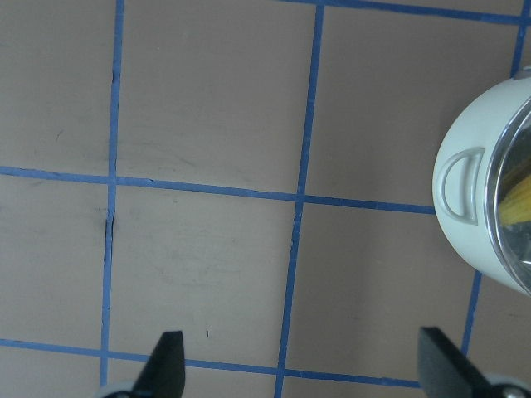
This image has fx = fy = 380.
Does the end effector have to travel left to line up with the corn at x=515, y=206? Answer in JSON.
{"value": false}
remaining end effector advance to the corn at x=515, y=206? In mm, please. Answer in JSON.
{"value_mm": 257}
